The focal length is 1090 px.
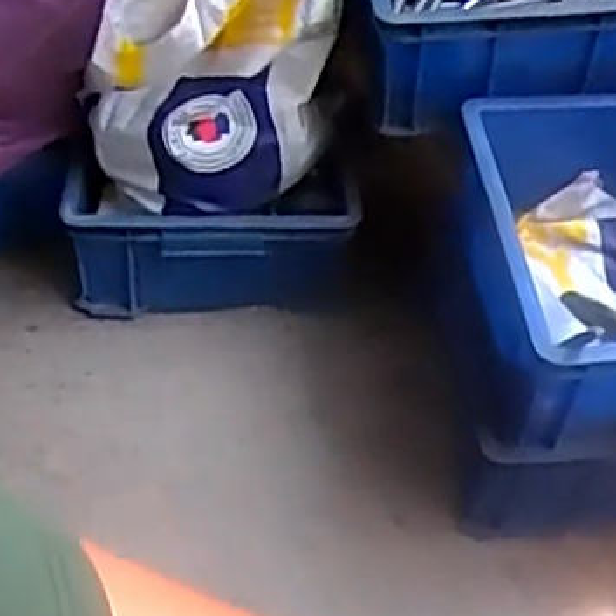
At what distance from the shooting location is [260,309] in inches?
46.23

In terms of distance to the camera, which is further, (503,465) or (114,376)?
(114,376)

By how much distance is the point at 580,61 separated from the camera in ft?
3.223

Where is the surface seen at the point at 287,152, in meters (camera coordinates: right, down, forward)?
(-0.021, -0.152, 1.054)

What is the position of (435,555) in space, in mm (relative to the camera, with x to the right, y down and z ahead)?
(116, 223, 1027)

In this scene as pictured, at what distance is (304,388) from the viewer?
1131 mm

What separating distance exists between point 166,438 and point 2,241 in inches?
12.25

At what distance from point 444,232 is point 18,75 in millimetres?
436

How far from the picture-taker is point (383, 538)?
1033 mm

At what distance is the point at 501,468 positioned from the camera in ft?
3.114

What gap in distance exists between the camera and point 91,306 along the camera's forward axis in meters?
1.166

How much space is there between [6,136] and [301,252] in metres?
0.317

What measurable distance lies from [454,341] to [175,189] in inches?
12.46

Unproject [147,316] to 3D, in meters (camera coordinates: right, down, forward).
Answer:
(-0.170, 0.008, 1.167)

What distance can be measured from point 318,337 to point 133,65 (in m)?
0.391

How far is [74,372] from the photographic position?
1138 millimetres

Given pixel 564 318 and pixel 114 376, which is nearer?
pixel 564 318

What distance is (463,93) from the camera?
3.299ft

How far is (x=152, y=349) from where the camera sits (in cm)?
115.6

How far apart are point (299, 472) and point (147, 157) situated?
33.8 centimetres
